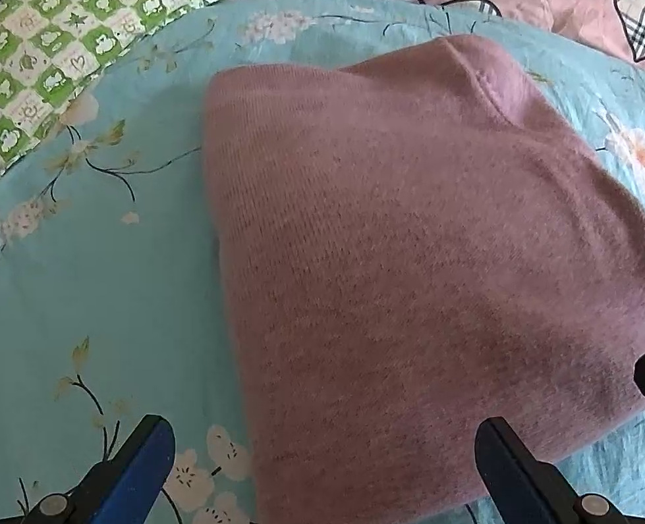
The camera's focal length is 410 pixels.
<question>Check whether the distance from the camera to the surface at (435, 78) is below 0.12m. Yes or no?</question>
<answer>no</answer>
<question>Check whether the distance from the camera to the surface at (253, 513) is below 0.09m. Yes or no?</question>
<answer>no</answer>
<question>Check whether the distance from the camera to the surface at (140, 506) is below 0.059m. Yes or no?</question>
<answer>no</answer>
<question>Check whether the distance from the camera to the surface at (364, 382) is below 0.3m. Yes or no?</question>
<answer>yes</answer>
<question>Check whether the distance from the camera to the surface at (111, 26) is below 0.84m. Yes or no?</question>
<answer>yes</answer>
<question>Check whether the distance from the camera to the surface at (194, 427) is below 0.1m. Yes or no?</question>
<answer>no</answer>
